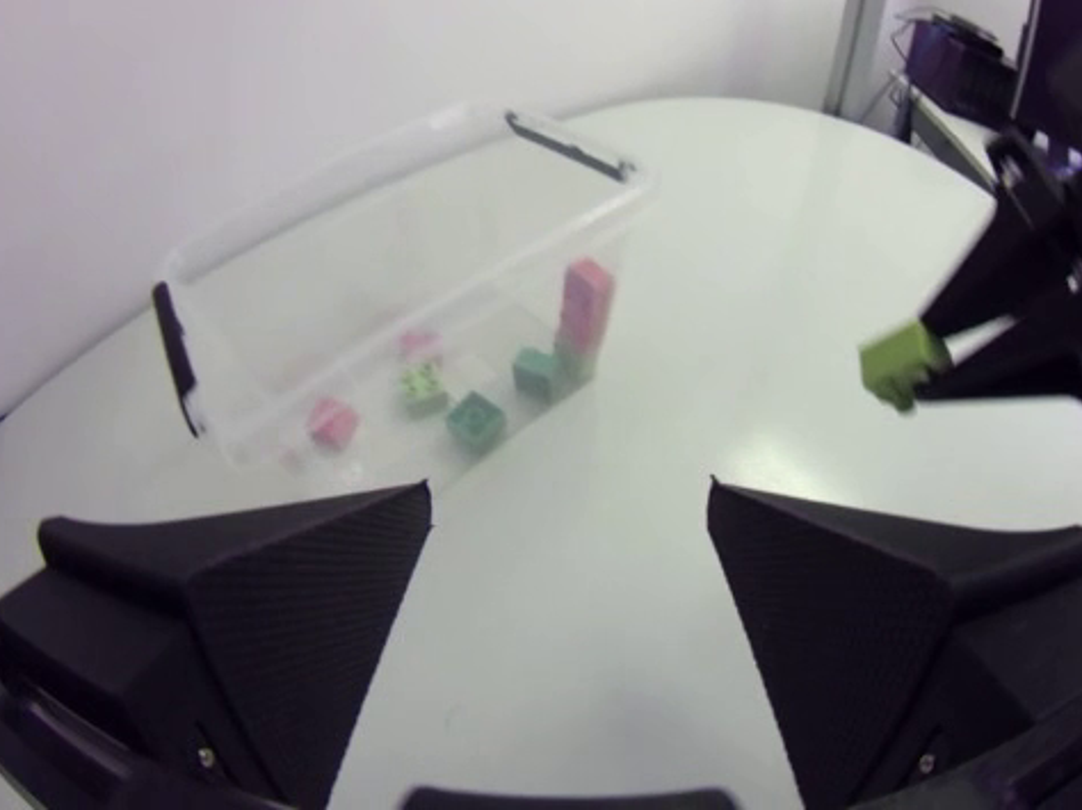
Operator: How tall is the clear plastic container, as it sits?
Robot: Roughly 17.9 centimeters.
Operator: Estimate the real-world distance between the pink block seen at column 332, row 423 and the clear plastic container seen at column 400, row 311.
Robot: Roughly 21.3 centimeters.
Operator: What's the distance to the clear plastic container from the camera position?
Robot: Roughly 41.3 centimeters.
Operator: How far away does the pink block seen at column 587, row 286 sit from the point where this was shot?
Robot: Roughly 31.5 centimeters.
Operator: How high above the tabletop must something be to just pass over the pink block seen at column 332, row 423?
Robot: Roughly 16.9 centimeters.
